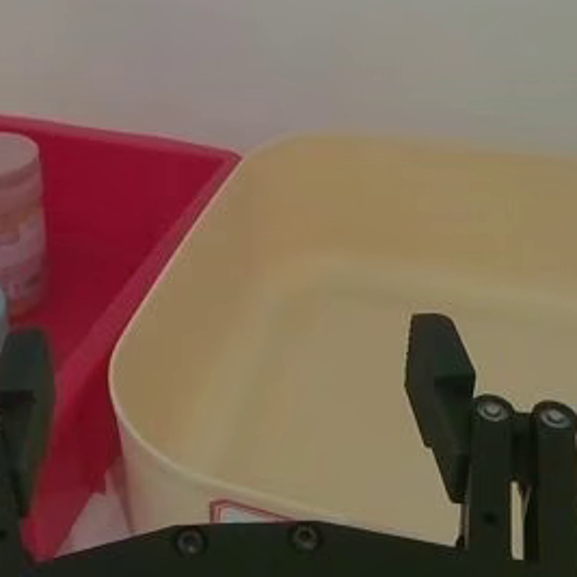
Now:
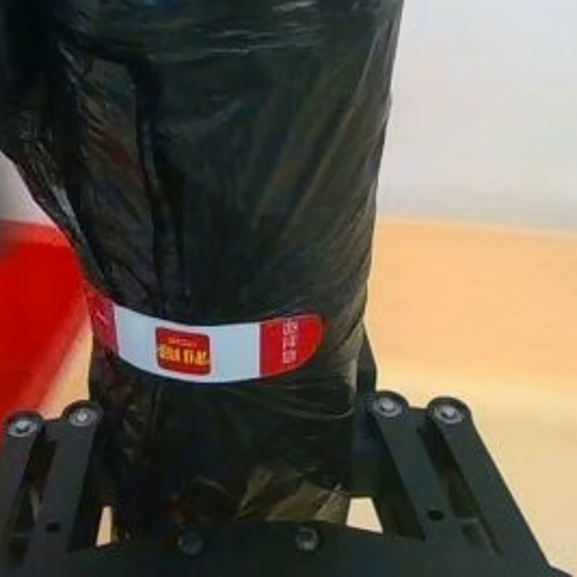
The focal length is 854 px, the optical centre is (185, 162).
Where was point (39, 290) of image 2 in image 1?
[166, 190]
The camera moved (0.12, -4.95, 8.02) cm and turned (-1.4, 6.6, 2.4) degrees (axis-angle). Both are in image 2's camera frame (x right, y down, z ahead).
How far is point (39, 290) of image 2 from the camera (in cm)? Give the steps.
Match in image 1: (166, 190)
Lens distortion: small
With the camera's turn undone = (166, 190) rotated by (1.4, -6.6, -2.4) degrees = (68, 172)
Disparity in y = 172 - 290 = -118 px
Pixels from centre = 172 - 162 = 10 px
Depth = (focal length * move down - pixels from centre * move ahead) / disparity = (854 * (-4.95) - 10 * 8.02) / (-118) = (-4227.3 - 80.2) / (-118) = -4307.5 / (-118) = 36.5 cm
